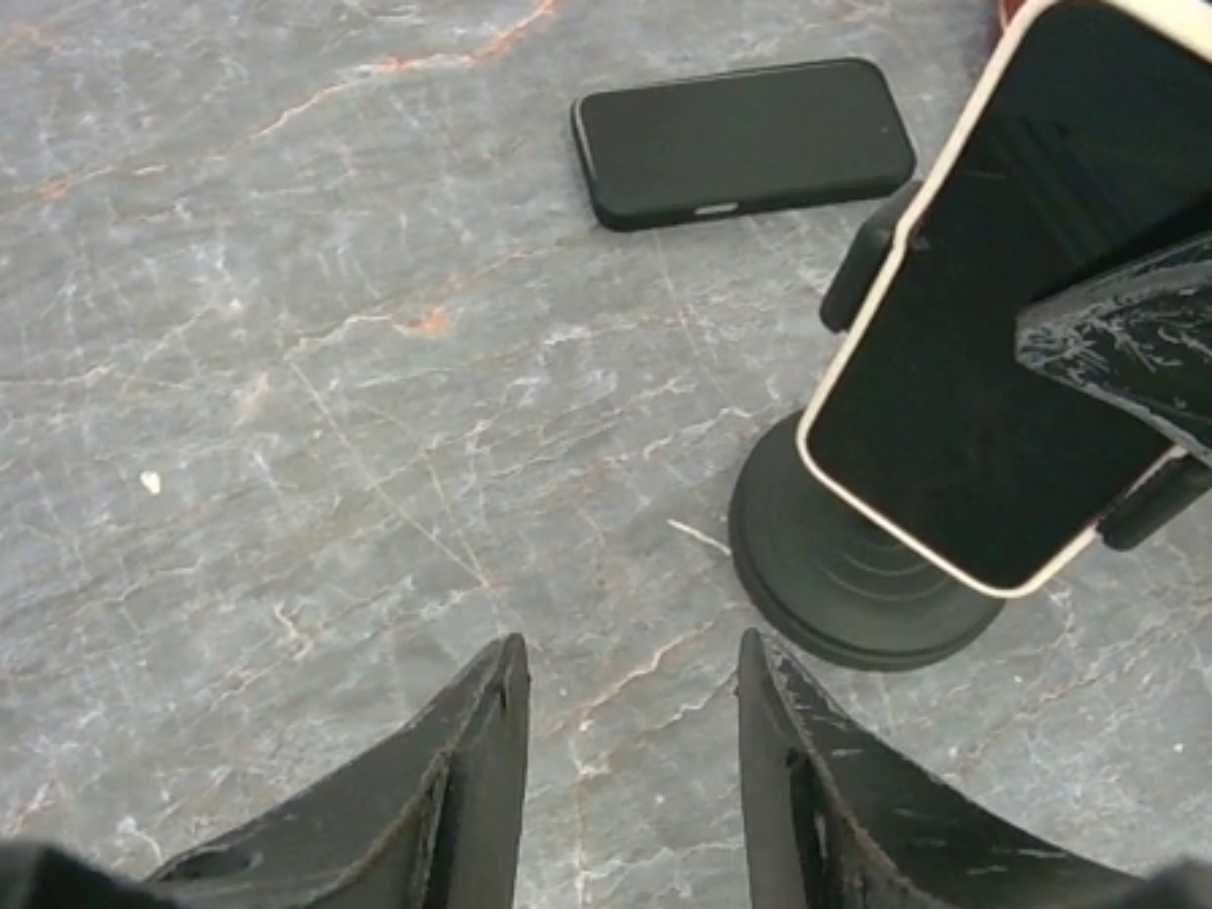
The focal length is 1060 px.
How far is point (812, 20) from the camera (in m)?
0.531
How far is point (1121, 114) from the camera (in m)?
0.186
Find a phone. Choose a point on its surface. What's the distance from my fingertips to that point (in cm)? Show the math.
Where the fingertips would meet: pixel (634, 661), depth ≈ 14.9 cm
Phone: pixel (788, 133), depth ≈ 48.5 cm
Ahead = object depth − fingertip depth = 48.5 − 14.9 = 33.6 cm
Right of the fingertips ≈ 6.7 cm
Down from the fingertips ≈ -20.0 cm
Distance = √(ahead² + right² + down²) = √(33.6² + 6.7² + (-20.0)²) = 39.7 cm
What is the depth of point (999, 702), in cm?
39.3
